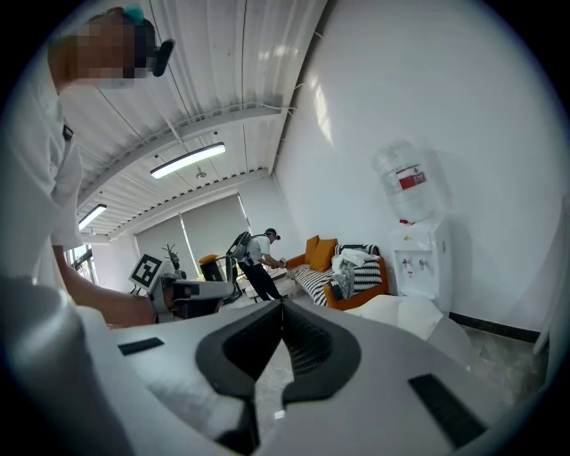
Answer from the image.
Please tell me whether the spot at <227, 223> or the spot at <240, 132> is farther from the camera.
[A] the spot at <240, 132>
[B] the spot at <227, 223>
[B]
Which has the larger distance to the camera, the spot at <273, 141> or the spot at <310, 115>?
[A] the spot at <273, 141>
[B] the spot at <310, 115>
[A]
What is the depth value of the spot at <292, 156>?
[A] 4.98 m
[B] 1.41 m
[C] 3.27 m
[D] 2.15 m
[D]
How far off is the spot at <292, 156> from the spot at <310, 115>?
[A] 0.86 m
[B] 0.49 m
[A]
How far does the camera sit from the spot at <278, 152>?
[A] 1.55 m
[B] 2.64 m
[C] 4.51 m
[D] 0.91 m
[B]
Give the depth of the spot at <286, 191> relative to the camera.
[A] 5.65 m
[B] 1.62 m
[C] 3.03 m
[C]
